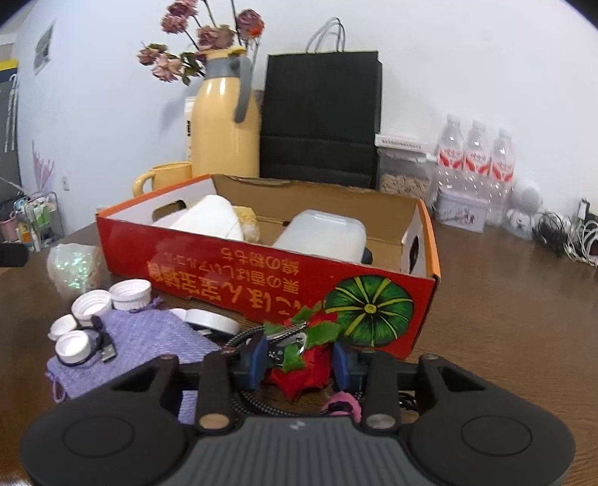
> Is it more than 12 inches from the camera to the white container @ (321, 234)? True or false?
false
> How much depth separates the red cardboard box @ (237, 275) from the spot at pixel (355, 114)?
12.3 inches
> Does the spot at pixel (396, 125) sit beyond the 51 inches mark from the camera? True or false?
false
